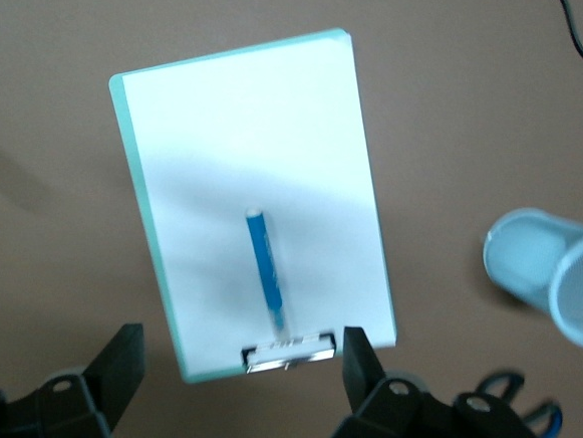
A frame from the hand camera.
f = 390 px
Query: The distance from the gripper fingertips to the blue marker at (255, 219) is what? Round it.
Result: 20 cm.
